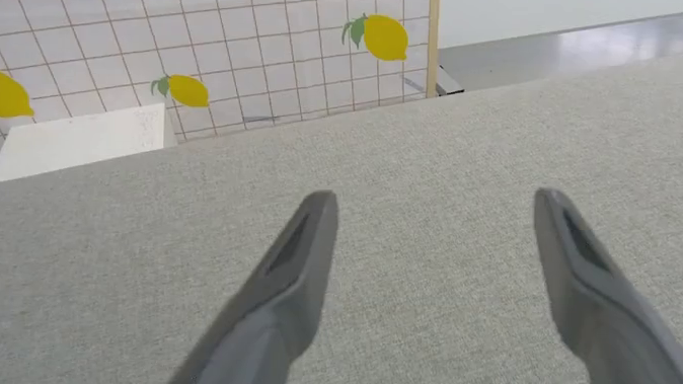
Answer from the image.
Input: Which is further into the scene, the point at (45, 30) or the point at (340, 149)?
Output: the point at (45, 30)
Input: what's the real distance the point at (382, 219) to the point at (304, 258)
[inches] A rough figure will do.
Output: roughly 7 in
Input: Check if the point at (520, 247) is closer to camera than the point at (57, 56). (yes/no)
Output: yes
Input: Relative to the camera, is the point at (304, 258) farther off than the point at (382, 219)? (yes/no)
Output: no
